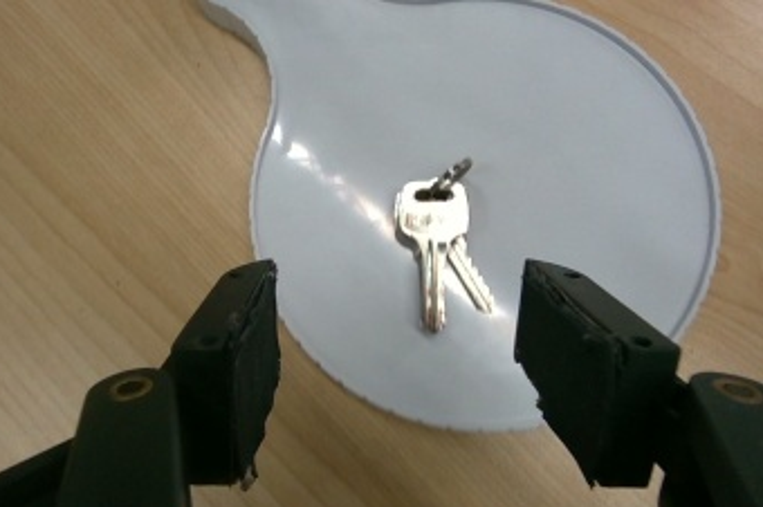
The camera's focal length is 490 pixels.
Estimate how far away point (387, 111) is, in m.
0.195
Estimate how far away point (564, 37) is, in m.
0.193
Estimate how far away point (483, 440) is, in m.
0.174
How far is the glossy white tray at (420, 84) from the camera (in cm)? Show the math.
Actual size: about 16.9 cm
Edges: (252, 215), (719, 215)
Size in pixels = 719 - 252 = 467 px
Depth = focal length * actual size / size in pixels = 490 * 16.9 / 467 = 17.7 cm
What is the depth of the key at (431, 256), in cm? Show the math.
Actual size: about 5.6 cm
Edges: (431, 180), (431, 330)
Size in pixels = 330 - 180 = 150 px
Depth = focal length * actual size / size in pixels = 490 * 5.6 / 150 = 18.3 cm
